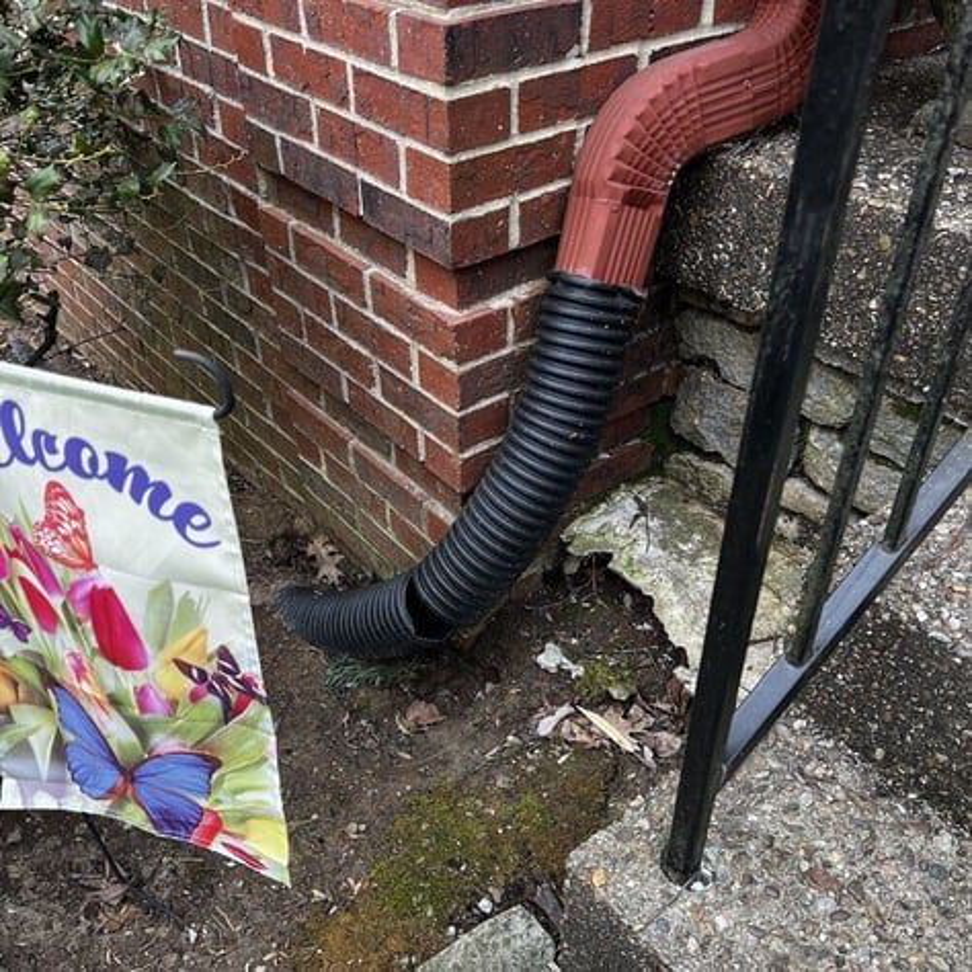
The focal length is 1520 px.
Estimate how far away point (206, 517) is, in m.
1.50
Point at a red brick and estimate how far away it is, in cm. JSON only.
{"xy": [482, 275], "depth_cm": 183.6}
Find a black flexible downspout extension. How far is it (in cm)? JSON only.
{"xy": [499, 495], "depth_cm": 189.8}
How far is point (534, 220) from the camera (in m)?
1.82
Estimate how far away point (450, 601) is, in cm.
196.8
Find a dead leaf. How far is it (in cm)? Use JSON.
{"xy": [610, 731], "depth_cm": 199.2}
